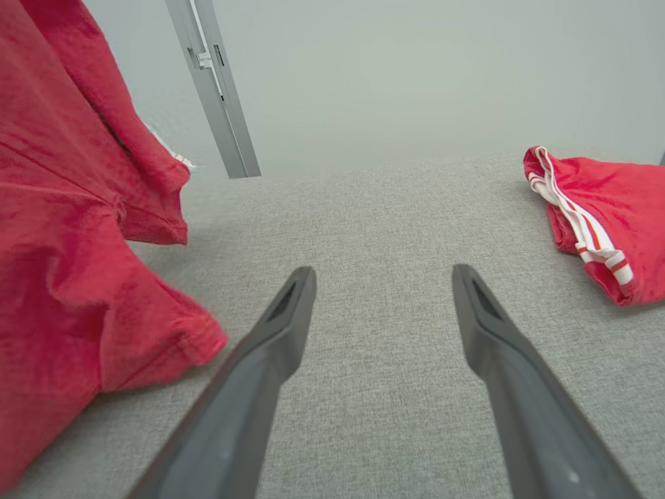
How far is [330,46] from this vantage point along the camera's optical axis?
0.63 meters

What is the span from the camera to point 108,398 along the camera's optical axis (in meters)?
0.21

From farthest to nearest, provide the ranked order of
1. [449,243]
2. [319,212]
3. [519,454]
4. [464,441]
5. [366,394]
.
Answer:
[319,212]
[449,243]
[366,394]
[464,441]
[519,454]

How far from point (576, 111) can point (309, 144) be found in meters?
0.57

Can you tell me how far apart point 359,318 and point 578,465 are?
0.575 ft

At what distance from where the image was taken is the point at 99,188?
192mm

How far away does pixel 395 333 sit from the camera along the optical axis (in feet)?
0.69

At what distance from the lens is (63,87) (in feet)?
0.60

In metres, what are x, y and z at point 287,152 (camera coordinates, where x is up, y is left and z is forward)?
(0.211, 0.097, 0.754)

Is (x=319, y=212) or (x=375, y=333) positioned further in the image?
(x=319, y=212)

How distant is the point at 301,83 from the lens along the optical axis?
67.2cm

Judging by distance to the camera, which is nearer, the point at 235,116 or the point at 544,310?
the point at 544,310

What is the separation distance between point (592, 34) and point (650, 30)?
11.6 cm

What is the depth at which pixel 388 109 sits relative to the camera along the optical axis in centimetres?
69.0

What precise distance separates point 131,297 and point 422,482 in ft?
0.54

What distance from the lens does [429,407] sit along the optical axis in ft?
0.57

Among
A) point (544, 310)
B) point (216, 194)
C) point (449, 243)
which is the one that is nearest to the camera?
point (544, 310)

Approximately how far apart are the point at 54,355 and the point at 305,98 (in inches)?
24.73

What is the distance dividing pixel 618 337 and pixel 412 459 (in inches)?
5.59

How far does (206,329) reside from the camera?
0.20 meters

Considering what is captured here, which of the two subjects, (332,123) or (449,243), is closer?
(449,243)

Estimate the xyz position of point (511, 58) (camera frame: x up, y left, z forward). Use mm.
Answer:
(369, -344, 618)

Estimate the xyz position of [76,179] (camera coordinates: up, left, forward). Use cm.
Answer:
(3.5, 12.8, 18.2)
